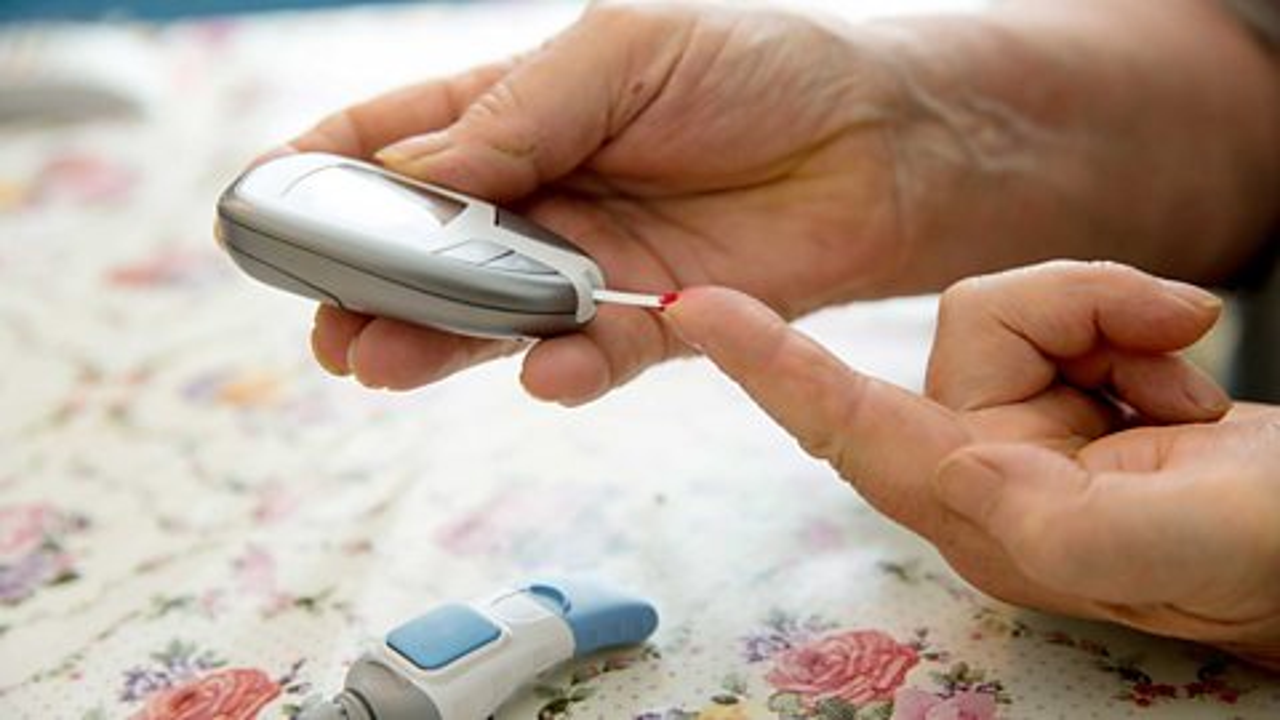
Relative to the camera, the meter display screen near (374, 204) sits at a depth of 21 in.
